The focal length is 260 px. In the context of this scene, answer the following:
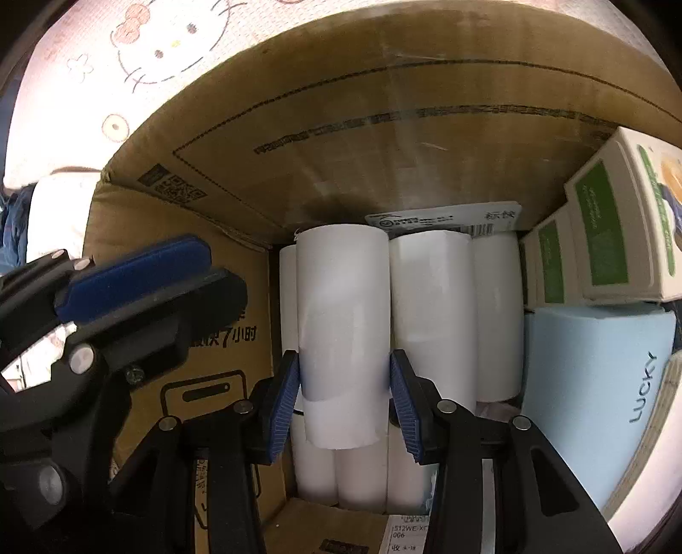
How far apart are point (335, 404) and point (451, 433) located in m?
0.052

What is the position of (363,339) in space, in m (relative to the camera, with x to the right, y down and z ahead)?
(0.009, 0.020, 0.103)

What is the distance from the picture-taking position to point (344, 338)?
10.2 centimetres

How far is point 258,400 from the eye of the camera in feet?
0.261

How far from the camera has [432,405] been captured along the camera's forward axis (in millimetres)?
75

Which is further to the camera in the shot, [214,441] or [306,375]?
[306,375]

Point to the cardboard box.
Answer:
[384,141]

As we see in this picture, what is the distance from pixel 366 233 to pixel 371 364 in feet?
0.176

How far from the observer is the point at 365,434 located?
100mm

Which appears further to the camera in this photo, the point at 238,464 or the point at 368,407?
the point at 368,407

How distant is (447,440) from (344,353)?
0.052 metres

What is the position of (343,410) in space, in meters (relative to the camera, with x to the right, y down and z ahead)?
(0.001, 0.050, 0.099)

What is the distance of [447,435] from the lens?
62 millimetres

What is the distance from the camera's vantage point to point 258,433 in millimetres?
65

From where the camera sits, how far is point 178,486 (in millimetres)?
43

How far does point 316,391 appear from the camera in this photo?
103 mm
